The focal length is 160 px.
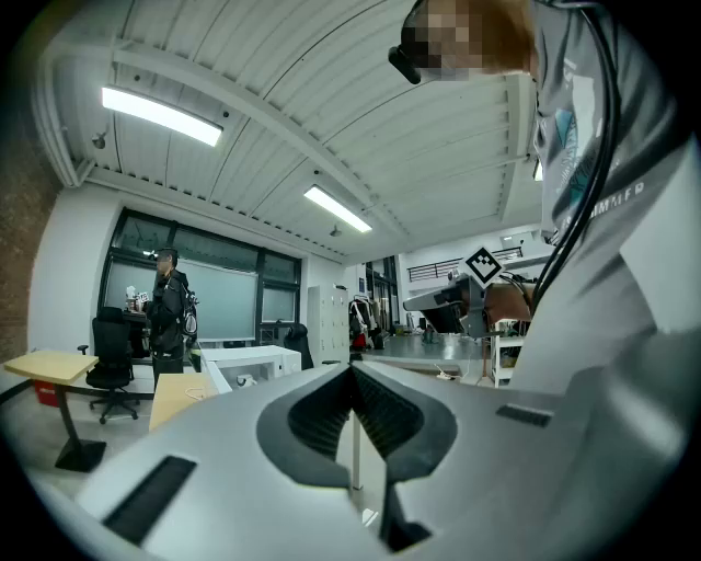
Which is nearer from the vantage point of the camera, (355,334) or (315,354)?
(315,354)

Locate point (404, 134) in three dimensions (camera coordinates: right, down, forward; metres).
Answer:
(0.557, -1.553, 1.365)

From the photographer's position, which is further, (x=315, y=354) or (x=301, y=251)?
(x=301, y=251)

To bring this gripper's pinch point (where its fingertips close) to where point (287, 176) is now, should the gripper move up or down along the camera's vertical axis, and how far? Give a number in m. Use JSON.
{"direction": "up", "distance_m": 1.422}

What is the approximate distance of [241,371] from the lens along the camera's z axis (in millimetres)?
822

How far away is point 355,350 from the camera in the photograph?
169.42 inches

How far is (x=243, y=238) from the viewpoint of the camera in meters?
2.777

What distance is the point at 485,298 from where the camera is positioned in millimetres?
225

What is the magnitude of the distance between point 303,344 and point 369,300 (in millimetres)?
3135

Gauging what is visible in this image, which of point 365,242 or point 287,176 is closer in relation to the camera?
point 287,176

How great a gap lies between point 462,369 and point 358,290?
357.2 cm

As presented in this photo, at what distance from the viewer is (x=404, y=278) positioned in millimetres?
8210

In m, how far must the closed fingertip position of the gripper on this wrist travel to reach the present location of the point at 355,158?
2.181

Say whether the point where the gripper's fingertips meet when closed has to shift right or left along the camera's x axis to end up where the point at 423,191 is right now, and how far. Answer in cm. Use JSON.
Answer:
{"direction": "right", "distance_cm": 109.2}

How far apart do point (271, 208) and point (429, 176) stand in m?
2.520

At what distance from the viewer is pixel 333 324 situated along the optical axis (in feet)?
11.446

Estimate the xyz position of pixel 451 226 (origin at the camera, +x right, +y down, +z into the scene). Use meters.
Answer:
(2.191, -1.196, 3.216)

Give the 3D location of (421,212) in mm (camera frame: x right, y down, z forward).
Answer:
(1282, -1276, 2810)

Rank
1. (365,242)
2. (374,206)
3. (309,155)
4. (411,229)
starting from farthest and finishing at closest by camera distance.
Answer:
(365,242)
(411,229)
(374,206)
(309,155)

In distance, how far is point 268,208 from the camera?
2.489 meters

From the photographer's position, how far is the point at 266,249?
3333mm

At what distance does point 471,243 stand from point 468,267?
336.34 inches

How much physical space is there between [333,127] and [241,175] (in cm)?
135.0

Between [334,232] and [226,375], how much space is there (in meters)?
2.348

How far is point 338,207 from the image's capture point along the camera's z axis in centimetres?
204.0

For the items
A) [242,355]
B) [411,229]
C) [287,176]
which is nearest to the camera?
[242,355]

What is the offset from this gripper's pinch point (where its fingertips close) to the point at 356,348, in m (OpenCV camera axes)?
(0.112, 1.818, 4.194)
